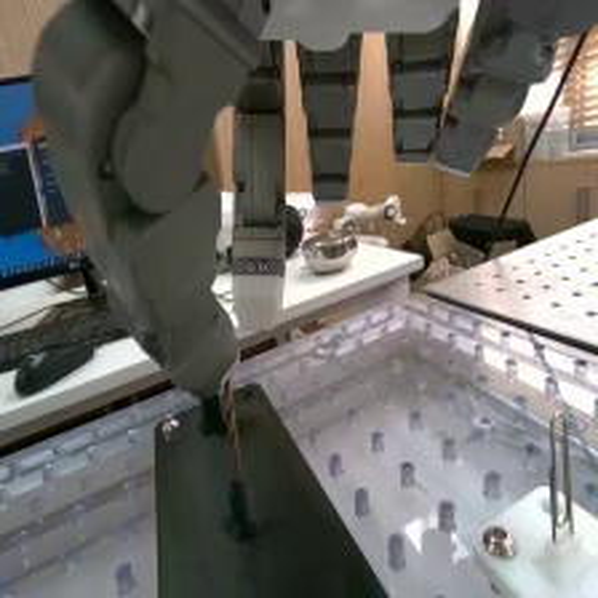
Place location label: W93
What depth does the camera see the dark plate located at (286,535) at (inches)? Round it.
6 in
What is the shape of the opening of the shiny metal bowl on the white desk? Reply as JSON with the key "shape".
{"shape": "round"}
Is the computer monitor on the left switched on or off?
Switched on
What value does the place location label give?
W93
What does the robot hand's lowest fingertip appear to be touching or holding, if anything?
It appears to be at a thin reddish-brown wire or cord above the dark plate.
